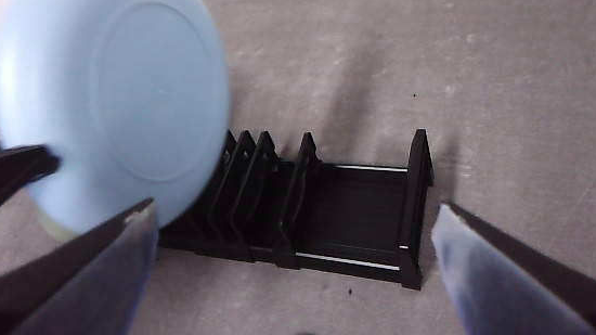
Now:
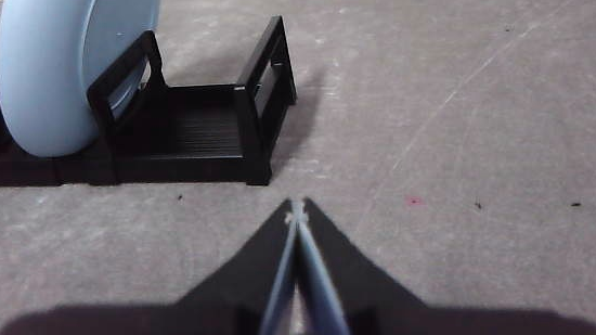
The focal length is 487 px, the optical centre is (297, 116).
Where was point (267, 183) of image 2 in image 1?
[419, 288]
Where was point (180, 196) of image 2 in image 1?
[350, 291]
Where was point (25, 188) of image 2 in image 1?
[228, 260]
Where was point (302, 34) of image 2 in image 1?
[431, 75]
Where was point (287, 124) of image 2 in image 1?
[428, 212]
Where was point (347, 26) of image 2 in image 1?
[476, 67]
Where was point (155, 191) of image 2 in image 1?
[329, 281]
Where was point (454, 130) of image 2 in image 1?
[585, 246]
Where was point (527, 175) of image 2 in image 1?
out of view
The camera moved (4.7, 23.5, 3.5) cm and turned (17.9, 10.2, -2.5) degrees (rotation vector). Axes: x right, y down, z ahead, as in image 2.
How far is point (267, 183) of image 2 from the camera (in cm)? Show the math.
Match in image 1: (419, 288)
Lens distortion: small
Corrected for the turn = (419, 288) rotated by (-17.9, -10.2, 2.5) degrees = (331, 483)
Parallax in y = 483 − 183 = 300 px
Pixels from centre = 483 − 116 = 367 px
Depth = (focal length × move down − pixels from centre × move ahead) / parallax = (487 × 23.5 − 367 × 3.5) / 300 = (11444.5 − 1284.5) / 300 = 10160 / 300 = 33.9 cm
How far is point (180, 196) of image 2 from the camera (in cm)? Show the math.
Match in image 1: (350, 291)
Lens distortion: small
Corrected for the turn = (350, 291) rotated by (-17.9, -10.2, 2.5) degrees = (251, 492)
Parallax in y = 492 − 196 = 296 px
Pixels from centre = 492 − 116 = 376 px
Depth = (focal length × move down − pixels from centre × move ahead) / parallax = (487 × 23.5 − 376 × 3.5) / 296 = (11444.5 − 1316) / 296 = 10128.5 / 296 = 34.2 cm
